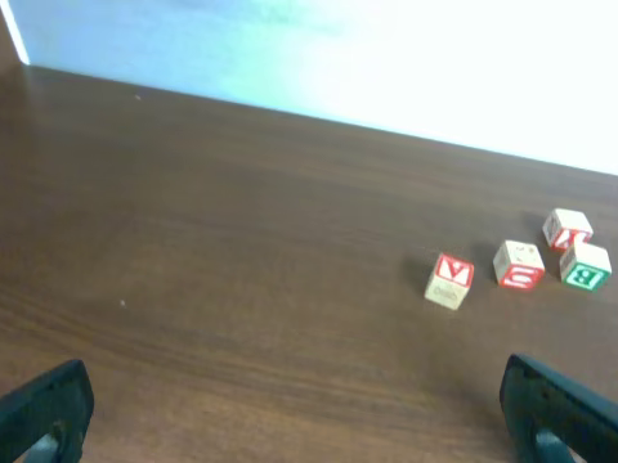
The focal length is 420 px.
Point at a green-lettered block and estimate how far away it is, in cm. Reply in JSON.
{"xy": [586, 261], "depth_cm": 38.4}
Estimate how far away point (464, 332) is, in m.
0.350
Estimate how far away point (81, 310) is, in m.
0.329
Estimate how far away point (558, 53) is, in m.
0.496
